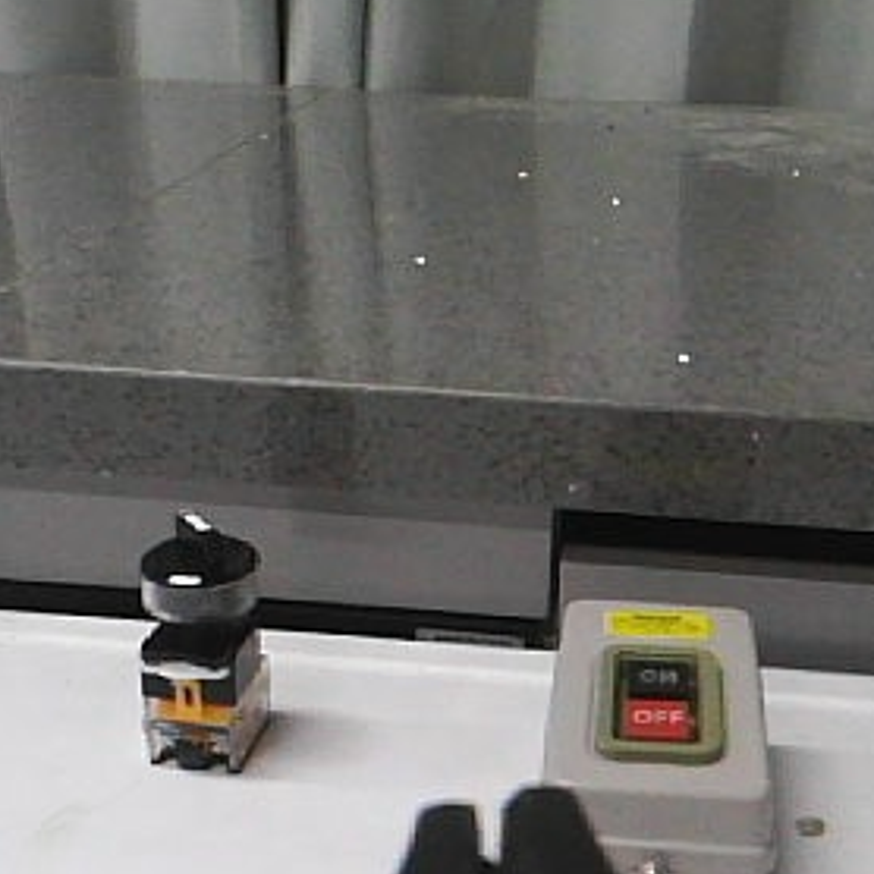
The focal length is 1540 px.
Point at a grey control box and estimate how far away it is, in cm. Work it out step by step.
Position in the image: (658, 806)
Edge pixels: (545, 774), (774, 774)
Size in the image = 774 - 545 = 229 px
Actual size ≈ 5.6 cm
Distance from the camera = focal length * actual size / size in the image = 1540 * 5.6 / 229 = 37.7 cm
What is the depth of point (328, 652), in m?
0.537
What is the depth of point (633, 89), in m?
1.084
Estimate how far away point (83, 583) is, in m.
0.564
